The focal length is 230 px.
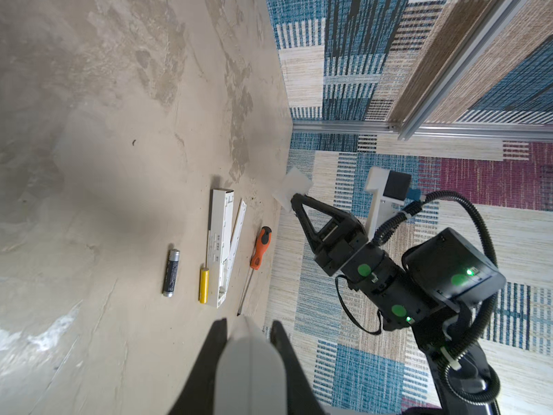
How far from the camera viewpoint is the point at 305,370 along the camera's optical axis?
81.5 centimetres

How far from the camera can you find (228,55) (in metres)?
0.295

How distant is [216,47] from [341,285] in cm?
76.1

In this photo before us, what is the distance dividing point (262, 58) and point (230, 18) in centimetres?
15.2

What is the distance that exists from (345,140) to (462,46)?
16.85 inches

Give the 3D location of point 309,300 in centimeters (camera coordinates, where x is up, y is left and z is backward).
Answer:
(-30.0, -10.6, -84.0)

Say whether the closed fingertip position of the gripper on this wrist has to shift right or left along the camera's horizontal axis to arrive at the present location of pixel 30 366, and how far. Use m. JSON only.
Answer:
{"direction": "left", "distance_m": 0.120}

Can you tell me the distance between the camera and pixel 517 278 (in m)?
0.760

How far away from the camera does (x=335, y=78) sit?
0.666 m

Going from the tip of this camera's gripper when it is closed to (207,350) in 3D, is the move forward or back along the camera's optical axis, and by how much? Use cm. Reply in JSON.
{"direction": "back", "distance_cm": 2.0}

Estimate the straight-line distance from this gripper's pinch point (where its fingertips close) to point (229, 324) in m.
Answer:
0.387

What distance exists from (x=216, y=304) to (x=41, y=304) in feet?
0.704

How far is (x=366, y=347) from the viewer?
0.795m

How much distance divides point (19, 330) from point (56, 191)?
0.069 m

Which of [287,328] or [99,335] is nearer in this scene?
[99,335]

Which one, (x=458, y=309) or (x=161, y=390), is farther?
(x=458, y=309)

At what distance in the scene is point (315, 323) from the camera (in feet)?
2.717

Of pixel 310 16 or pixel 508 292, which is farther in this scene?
pixel 508 292

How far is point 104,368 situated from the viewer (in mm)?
161

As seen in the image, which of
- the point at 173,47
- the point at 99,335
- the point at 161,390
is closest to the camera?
the point at 99,335

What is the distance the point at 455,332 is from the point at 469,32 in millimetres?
484

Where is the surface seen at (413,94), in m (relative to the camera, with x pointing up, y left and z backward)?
(0.299, -0.380, -0.701)

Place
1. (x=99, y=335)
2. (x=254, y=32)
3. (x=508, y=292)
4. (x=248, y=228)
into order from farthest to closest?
(x=508, y=292)
(x=248, y=228)
(x=254, y=32)
(x=99, y=335)

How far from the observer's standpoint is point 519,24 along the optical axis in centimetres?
47.6

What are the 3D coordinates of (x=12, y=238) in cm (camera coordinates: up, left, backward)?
(-1.4, 12.7, -9.6)

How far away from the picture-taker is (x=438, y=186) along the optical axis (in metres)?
0.824

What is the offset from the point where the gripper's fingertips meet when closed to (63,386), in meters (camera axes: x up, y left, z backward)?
(-0.057, 0.119, -0.037)
